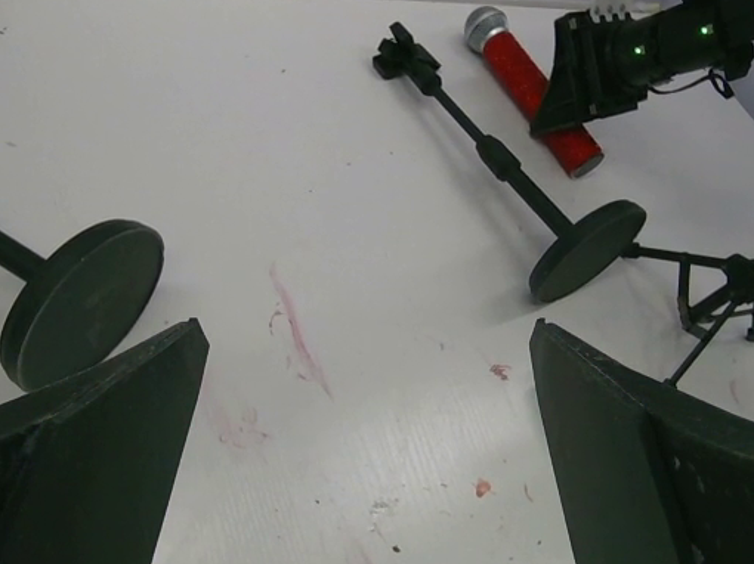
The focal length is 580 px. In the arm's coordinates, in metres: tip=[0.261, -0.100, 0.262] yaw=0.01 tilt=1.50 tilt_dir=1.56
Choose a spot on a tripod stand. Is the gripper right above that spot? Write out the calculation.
Tripod stand: at (750, 276)
Spot straight below the gripper: (263, 532)
Error right in the image ~ 0.349 m
Error up in the image ~ 0.188 m
Image right, in the arm's axes = (cos(yaw), sin(yaw)) = (cos(0.01), sin(0.01)) = (1.000, 0.010)
Image up, in the arm's axes = (-sin(yaw), cos(yaw)) = (-0.010, 1.000)
Move = error right * image right + error up * image up = 0.349 * (1.000, 0.010) + 0.188 * (-0.010, 1.000) = (0.347, 0.191) m
New position = tip + move = (0.261, -0.100) + (0.347, 0.191) = (0.608, 0.091) m
Length of the move = sqrt(0.347**2 + 0.191**2) = 0.396 m
Lined up (within 0.02 m)? 0.396 >= 0.02, so no
